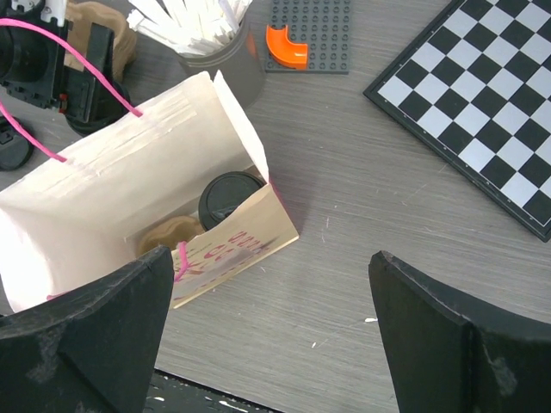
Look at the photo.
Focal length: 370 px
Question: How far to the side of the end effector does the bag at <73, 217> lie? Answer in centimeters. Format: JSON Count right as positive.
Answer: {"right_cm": -20.7}

